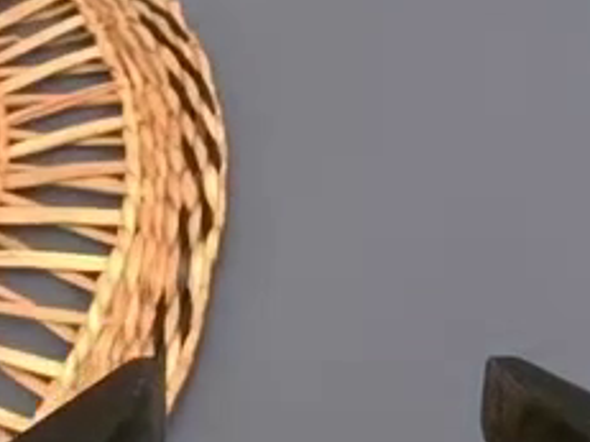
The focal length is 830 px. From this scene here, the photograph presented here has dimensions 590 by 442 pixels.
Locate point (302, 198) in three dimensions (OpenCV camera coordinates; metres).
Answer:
(0.002, -0.007, 0.247)

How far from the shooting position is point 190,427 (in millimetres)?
201

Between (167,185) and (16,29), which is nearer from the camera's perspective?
(167,185)

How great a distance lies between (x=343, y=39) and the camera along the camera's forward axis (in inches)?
11.44

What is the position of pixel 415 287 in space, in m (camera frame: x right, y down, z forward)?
(0.033, 0.019, 0.231)

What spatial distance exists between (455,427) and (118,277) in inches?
3.76

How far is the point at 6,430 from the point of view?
0.636 ft

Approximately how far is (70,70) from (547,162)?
0.506 ft

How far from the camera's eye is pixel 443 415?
0.209 meters

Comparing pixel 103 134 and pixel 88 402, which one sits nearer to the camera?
pixel 88 402

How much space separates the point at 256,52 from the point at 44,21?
73 mm

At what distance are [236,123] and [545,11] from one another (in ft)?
0.412

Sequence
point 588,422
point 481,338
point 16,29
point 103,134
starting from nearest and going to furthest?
point 588,422, point 481,338, point 103,134, point 16,29

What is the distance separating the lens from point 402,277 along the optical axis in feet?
0.766

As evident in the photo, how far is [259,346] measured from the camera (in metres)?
0.216

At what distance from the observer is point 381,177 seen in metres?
0.254

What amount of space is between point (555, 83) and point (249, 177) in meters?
0.112

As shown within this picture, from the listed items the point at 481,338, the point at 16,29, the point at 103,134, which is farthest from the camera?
the point at 16,29

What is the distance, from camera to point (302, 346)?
0.217m

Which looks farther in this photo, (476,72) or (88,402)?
(476,72)

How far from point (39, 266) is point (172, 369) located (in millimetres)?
49

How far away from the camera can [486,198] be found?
25.3 cm

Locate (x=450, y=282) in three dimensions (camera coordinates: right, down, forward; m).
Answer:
(0.043, 0.017, 0.233)
